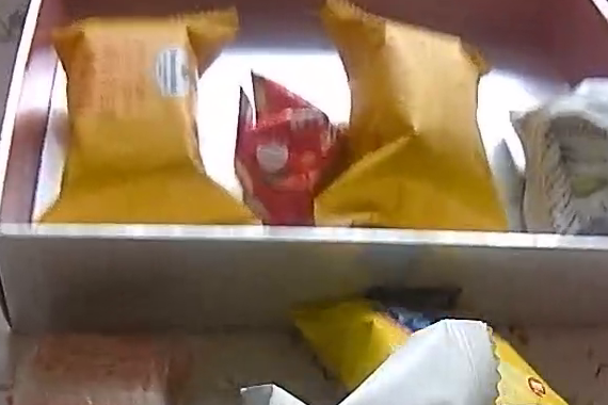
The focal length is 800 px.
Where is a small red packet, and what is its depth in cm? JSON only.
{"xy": [282, 147], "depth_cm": 25.4}
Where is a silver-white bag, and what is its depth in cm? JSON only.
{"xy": [603, 159], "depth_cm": 27.9}
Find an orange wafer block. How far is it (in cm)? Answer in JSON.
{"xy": [92, 404], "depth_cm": 19.9}
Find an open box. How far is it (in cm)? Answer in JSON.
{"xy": [325, 277], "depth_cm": 23.2}
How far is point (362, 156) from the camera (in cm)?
26.9
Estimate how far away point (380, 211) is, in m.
0.258
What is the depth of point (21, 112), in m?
0.228
